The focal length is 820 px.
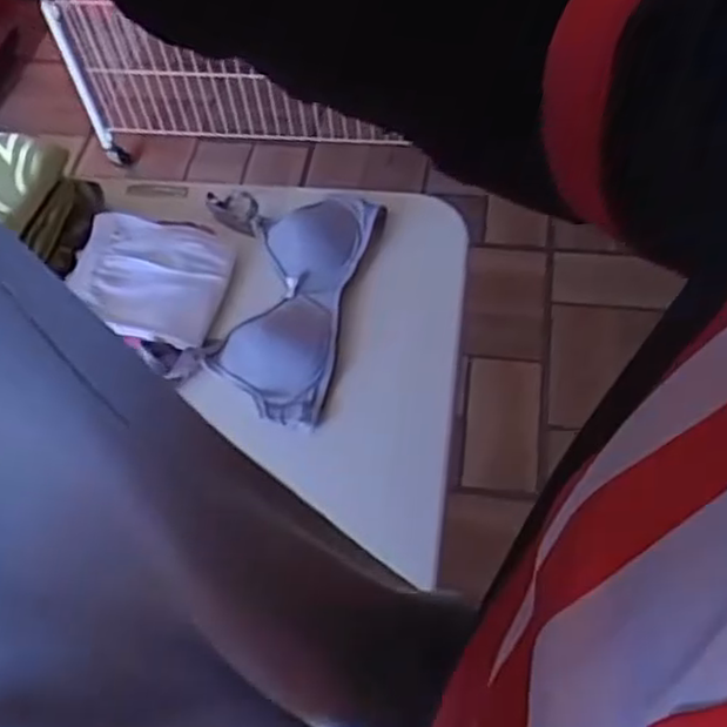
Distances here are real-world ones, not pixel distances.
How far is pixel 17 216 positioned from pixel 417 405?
451 millimetres

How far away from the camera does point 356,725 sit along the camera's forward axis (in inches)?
20.37

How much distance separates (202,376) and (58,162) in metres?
0.269

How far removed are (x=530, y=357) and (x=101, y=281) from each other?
3.418ft

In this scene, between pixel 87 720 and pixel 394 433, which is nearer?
pixel 87 720

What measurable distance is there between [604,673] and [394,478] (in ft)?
1.988

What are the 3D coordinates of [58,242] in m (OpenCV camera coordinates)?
(-0.329, -0.130, 0.883)

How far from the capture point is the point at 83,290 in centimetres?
85.3

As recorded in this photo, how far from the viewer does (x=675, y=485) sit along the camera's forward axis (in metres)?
0.273

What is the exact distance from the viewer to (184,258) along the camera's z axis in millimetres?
869

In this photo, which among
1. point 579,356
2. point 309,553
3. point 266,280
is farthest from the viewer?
point 579,356

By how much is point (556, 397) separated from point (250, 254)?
2.757 feet

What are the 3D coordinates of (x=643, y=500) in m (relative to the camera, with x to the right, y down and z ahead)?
(0.095, 0.047, 0.279)

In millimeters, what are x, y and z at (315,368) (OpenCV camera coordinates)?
(-48, 5, 813)

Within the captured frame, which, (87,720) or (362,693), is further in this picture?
(362,693)

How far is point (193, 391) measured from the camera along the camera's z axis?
826 mm

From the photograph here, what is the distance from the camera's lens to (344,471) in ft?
2.855

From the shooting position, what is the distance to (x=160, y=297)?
0.859 metres

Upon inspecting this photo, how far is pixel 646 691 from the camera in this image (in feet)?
0.855

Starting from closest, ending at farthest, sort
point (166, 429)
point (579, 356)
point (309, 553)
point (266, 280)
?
1. point (166, 429)
2. point (309, 553)
3. point (266, 280)
4. point (579, 356)

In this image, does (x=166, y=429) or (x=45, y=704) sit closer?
(x=45, y=704)

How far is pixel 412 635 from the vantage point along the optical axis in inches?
21.50

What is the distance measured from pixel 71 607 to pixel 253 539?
0.125 m
